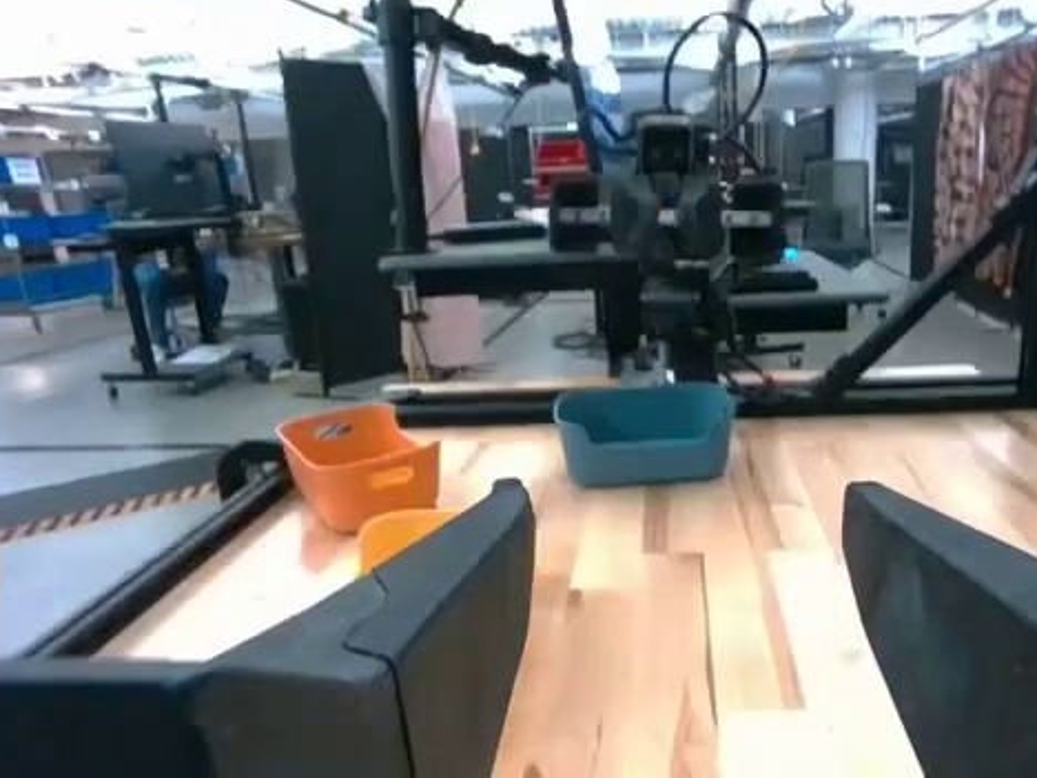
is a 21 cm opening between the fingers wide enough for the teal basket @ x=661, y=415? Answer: yes
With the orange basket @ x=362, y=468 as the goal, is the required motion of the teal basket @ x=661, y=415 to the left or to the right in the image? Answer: left
